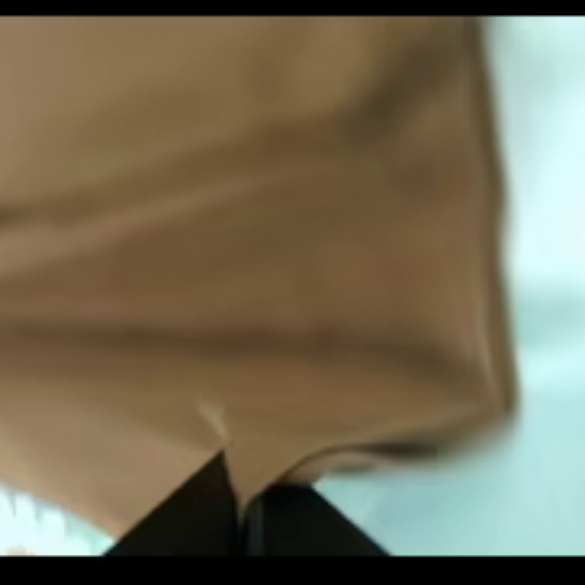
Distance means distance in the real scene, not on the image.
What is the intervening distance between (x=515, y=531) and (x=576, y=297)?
79mm

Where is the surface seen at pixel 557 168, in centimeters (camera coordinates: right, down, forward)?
(6.7, -3.1, 19.5)

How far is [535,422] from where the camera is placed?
0.22 meters

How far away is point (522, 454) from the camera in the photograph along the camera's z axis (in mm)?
223

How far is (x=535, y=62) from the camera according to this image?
189 millimetres

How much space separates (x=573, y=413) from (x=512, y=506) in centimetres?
3.8

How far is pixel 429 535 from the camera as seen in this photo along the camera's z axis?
0.25 meters

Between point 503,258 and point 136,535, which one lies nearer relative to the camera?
point 136,535

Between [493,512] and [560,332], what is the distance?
0.07m

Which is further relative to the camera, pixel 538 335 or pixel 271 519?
pixel 538 335

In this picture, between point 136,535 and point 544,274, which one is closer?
point 136,535

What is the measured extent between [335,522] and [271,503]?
1.7 cm

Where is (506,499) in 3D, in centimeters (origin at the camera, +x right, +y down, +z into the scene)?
(6.6, 6.4, 23.0)

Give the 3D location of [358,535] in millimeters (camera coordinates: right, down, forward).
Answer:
(12, 46, 139)

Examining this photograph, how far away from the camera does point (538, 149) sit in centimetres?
19.5

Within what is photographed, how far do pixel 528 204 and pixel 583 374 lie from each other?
0.161 ft

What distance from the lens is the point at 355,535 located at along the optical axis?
0.454ft

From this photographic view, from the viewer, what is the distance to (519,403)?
0.22 metres

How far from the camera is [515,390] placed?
8.57 inches

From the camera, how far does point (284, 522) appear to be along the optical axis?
144 millimetres
